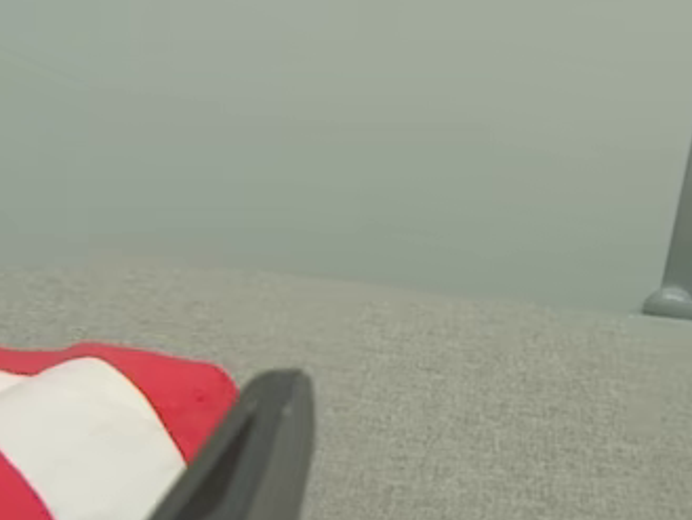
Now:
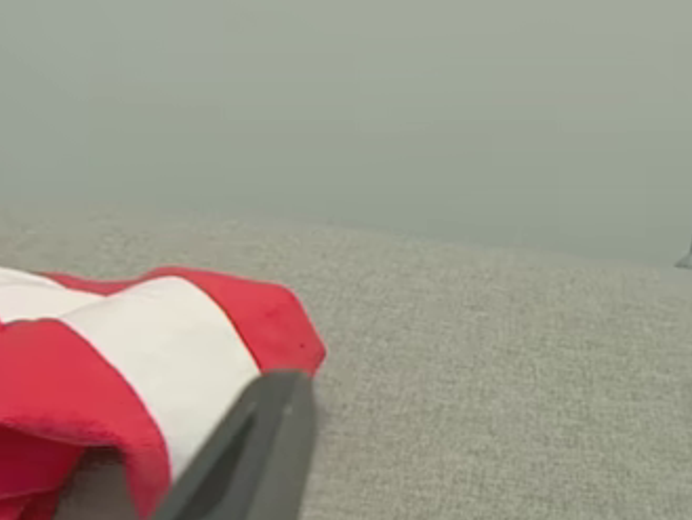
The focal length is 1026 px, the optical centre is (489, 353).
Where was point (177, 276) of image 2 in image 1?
[97, 356]
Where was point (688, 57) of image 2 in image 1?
[658, 86]
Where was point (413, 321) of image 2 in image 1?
[364, 385]
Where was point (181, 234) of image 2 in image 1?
[122, 286]
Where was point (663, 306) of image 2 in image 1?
[631, 364]
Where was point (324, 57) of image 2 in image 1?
[282, 84]
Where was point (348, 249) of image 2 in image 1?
[298, 301]
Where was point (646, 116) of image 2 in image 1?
[615, 145]
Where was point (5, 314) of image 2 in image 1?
out of view
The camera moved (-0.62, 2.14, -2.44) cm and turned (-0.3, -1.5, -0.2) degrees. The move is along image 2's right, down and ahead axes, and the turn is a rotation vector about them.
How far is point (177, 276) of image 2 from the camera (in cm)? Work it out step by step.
Same point in image 1: (97, 356)
Lens distortion: small
With the camera's turn undone = (97, 356) rotated by (0.3, 1.5, 0.2) degrees = (127, 349)
Shift in y = 349 − 276 = 73 px
Pixels from centre = 349 − 353 = -4 px
Depth = (focal length × move down − pixels from centre × move ahead) / shift = (1026 × 2.14 − (-4) × (-2.44)) / 73 = (2195.64 − 9.76) / 73 = 2185.88 / 73 = 29.9 cm
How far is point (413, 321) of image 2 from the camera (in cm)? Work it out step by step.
Same point in image 1: (364, 385)
Lens distortion: small
With the camera's turn undone = (364, 385) rotated by (0.3, 1.5, 0.2) degrees = (391, 379)
Shift in y = 379 − 321 = 58 px
Pixels from centre = 379 − 353 = 26 px
Depth = (focal length × move down − pixels from centre × move ahead) / shift = (1026 × 2.14 − 26 × (-2.44)) / 58 = (2195.64 − (-63.44)) / 58 = 2259.08 / 58 = 38.9 cm
